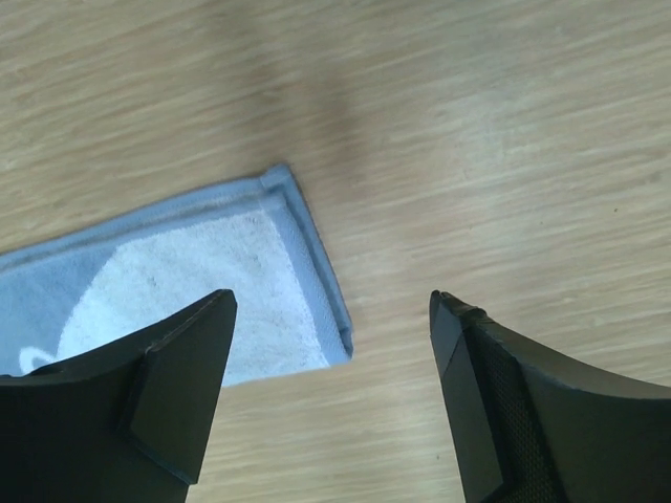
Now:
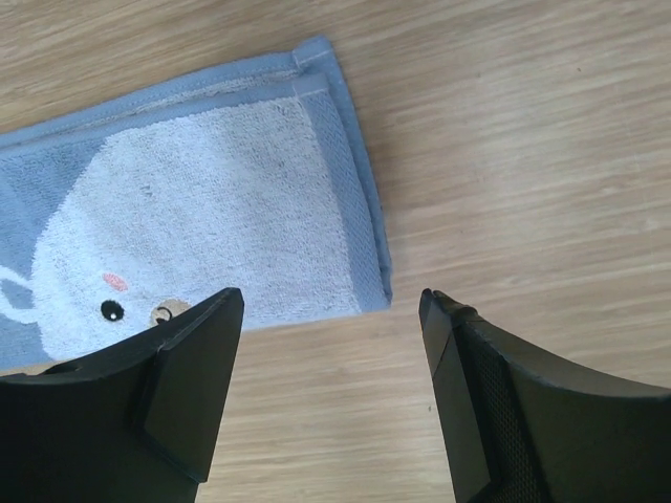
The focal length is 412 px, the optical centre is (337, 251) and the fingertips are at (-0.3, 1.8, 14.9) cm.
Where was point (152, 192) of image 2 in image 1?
[156, 282]
